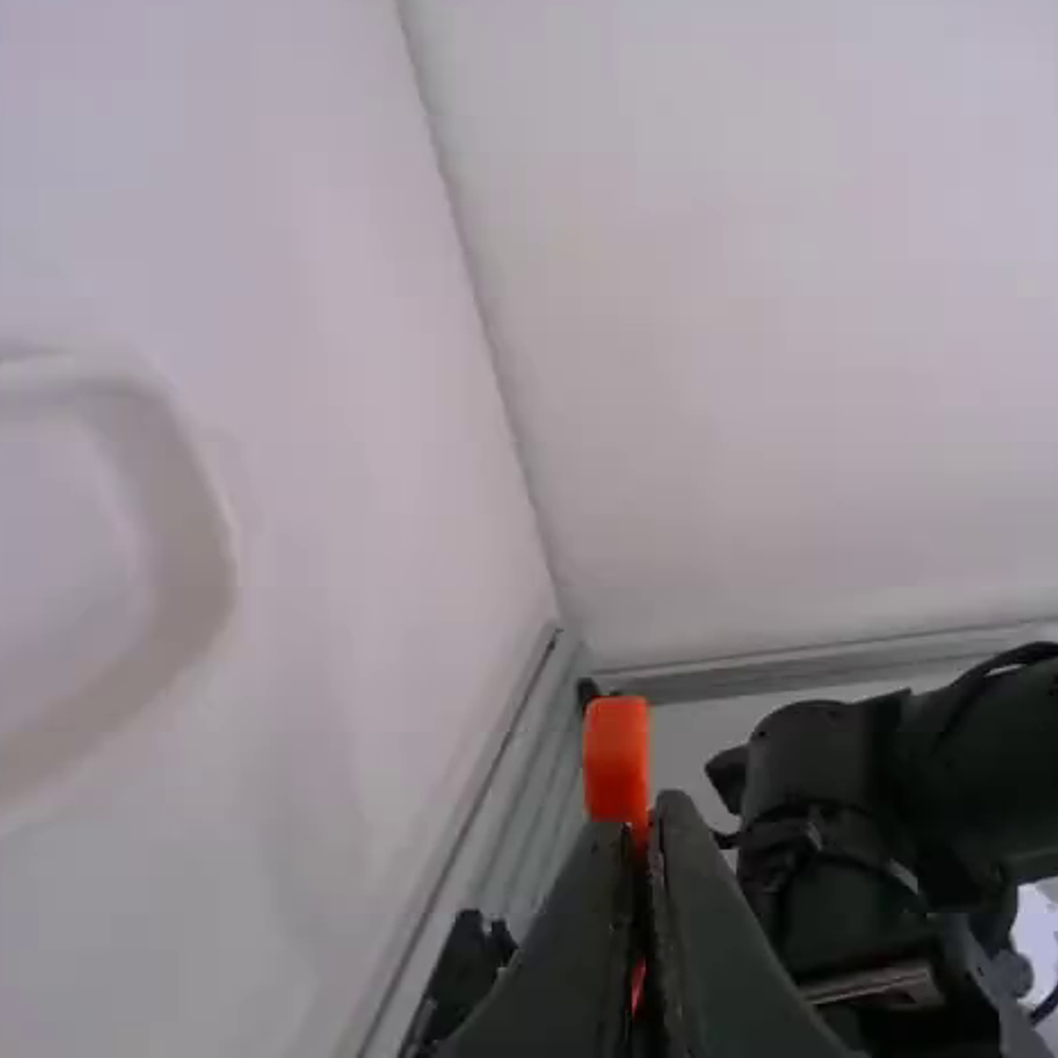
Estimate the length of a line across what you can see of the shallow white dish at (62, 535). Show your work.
Actual size ≈ 16.7 cm
Opposite edges: (64, 356), (64, 787)
Size in the image = 787 - 356 = 431 px
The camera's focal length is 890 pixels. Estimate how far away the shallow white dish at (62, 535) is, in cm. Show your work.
Depth = focal length * actual size / size in the image = 890 * 16.7 / 431 = 34.5 cm
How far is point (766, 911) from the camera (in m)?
0.245
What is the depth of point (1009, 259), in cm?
83.2
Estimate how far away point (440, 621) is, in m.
0.714
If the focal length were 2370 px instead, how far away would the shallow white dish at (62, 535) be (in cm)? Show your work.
Depth = focal length * actual size / size in the image = 2370 * 16.7 / 431 = 91.8 cm
